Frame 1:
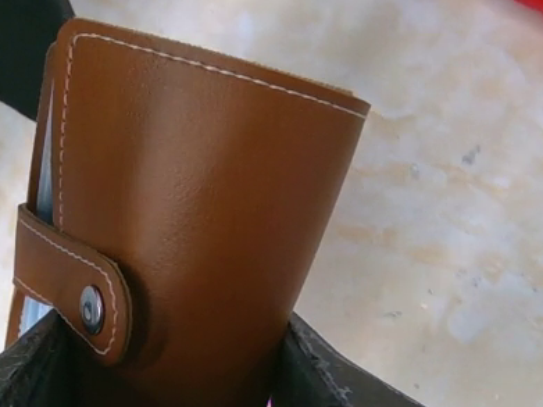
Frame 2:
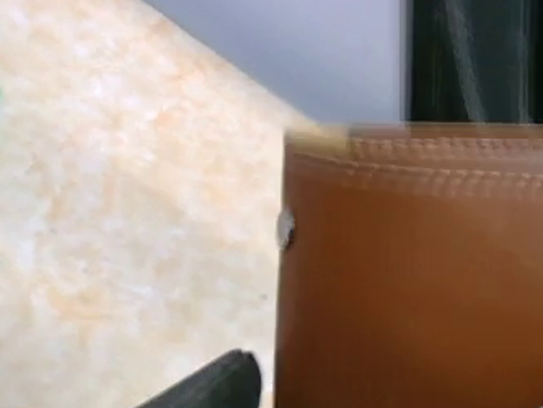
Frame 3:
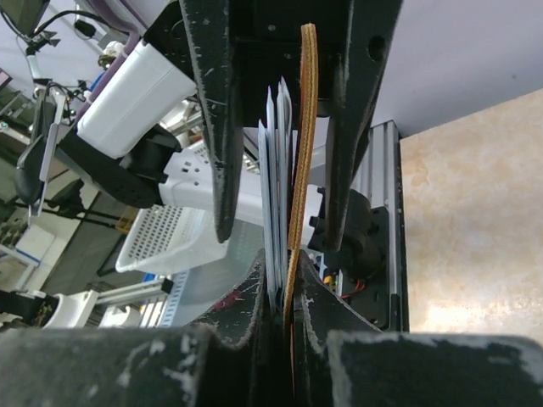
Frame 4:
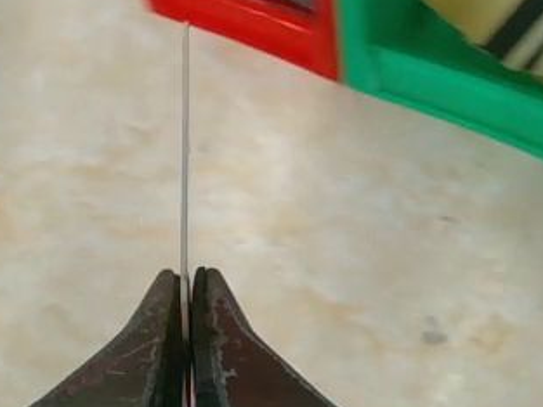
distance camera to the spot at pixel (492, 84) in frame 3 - 0.597 metres
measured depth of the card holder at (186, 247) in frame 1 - 0.106 metres
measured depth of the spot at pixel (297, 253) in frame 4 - 0.386 metres
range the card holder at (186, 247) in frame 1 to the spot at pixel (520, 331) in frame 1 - 0.210 metres
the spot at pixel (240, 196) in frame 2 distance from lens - 0.738 metres
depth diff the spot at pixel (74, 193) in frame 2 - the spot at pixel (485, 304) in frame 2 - 0.533 metres
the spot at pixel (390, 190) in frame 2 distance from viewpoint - 0.112 metres
